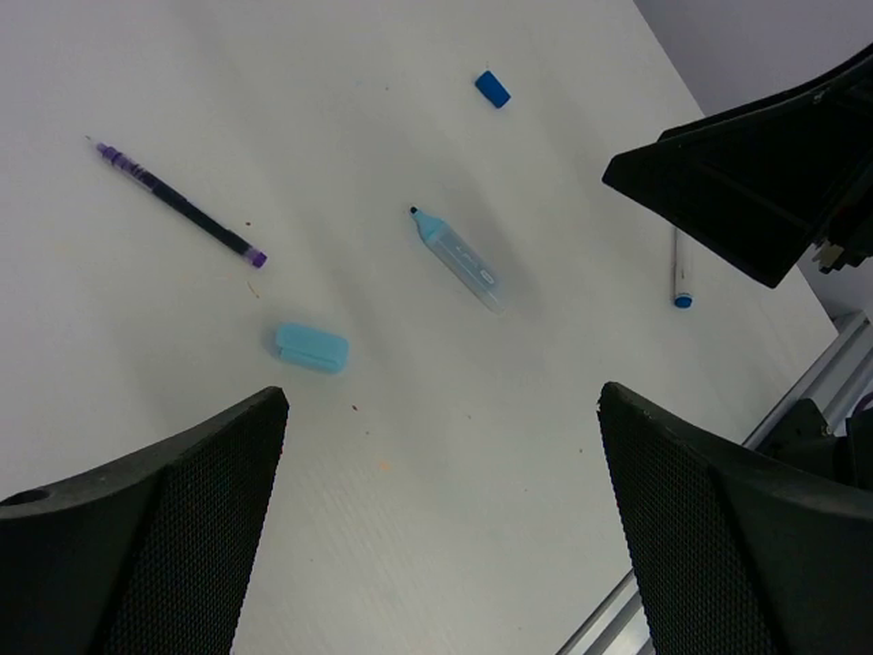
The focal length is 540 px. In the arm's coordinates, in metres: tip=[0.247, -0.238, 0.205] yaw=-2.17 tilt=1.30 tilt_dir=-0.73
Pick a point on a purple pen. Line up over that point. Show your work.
Purple pen: at (161, 190)
Spot straight below the gripper: (299, 476)
Error right in the picture ≈ -0.101 m
Error up in the picture ≈ 0.161 m
Picture right, in the arm's axes = (cos(yaw), sin(yaw)) = (cos(-2.17), sin(-2.17)) = (-0.564, -0.826)
Picture up, in the arm's axes = (-sin(yaw), cos(yaw)) = (0.826, -0.564)
Move = error right * picture right + error up * picture up = -0.101 * (-0.564, -0.826) + 0.161 * (0.826, -0.564) = (0.190, -0.007) m
New position = tip + move = (0.247, -0.238) + (0.190, -0.007) = (0.437, -0.245) m
Distance to move = sqrt(0.190^2 + (-0.007)^2) = 0.190 m
Lined up before the move (within 0.02 m)? 0.190 >= 0.02, so no
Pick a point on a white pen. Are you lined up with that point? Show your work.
White pen: at (684, 299)
Spot straight below the gripper: (299, 476)
Error right in the picture ≈ 0.337 m
Error up in the picture ≈ 0.177 m
Picture right, in the arm's axes = (cos(yaw), sin(yaw)) = (cos(-2.17), sin(-2.17)) = (-0.564, -0.826)
Picture up, in the arm's axes = (-sin(yaw), cos(yaw)) = (0.826, -0.564)
Move = error right * picture right + error up * picture up = 0.337 * (-0.564, -0.826) + 0.177 * (0.826, -0.564) = (-0.044, -0.378) m
New position = tip + move = (0.247, -0.238) + (-0.044, -0.378) = (0.203, -0.616) m
Distance to move = sqrt((-0.044)^2 + (-0.378)^2) = 0.381 m
Lined up (within 0.02 m)? 0.381 >= 0.02, so no
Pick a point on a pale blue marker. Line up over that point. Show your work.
Pale blue marker: at (444, 242)
Spot straight below the gripper: (299, 476)
Error right in the picture ≈ 0.085 m
Error up in the picture ≈ 0.171 m
Picture right, in the arm's axes = (cos(yaw), sin(yaw)) = (cos(-2.17), sin(-2.17)) = (-0.564, -0.826)
Picture up, in the arm's axes = (-sin(yaw), cos(yaw)) = (0.826, -0.564)
Move = error right * picture right + error up * picture up = 0.085 * (-0.564, -0.826) + 0.171 * (0.826, -0.564) = (0.093, -0.167) m
New position = tip + move = (0.247, -0.238) + (0.093, -0.167) = (0.340, -0.405) m
Distance to move = sqrt(0.093^2 + (-0.167)^2) = 0.191 m
Lined up before the move (within 0.02 m)? 0.191 >= 0.02, so no
